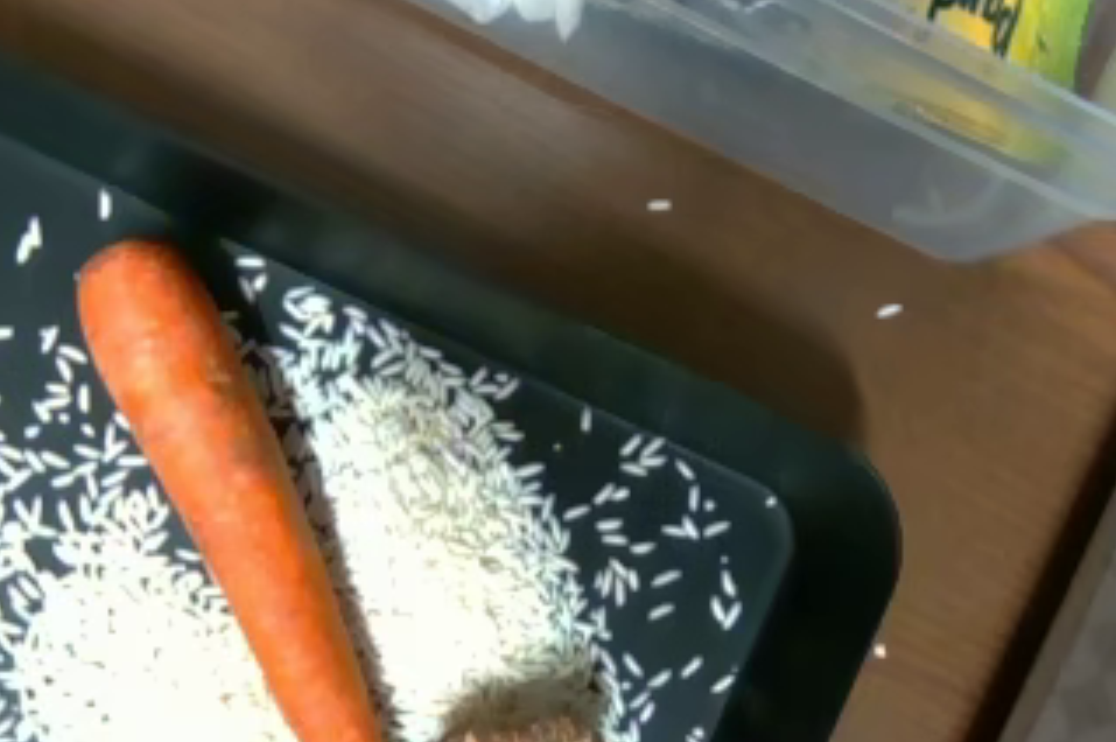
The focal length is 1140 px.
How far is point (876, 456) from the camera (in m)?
0.286
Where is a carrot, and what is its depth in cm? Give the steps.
Pixel: (169, 369)
Edges: (201, 548), (296, 496)
Size in the image = √((296 - 201)² + (548 - 496)²) = 108 px
True size ≈ 2.3 cm
Distance = focal length · true size / size in the image = 1140 · 2.3 / 108 = 24.3 cm
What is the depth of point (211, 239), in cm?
26.7
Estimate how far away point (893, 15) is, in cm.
18.4
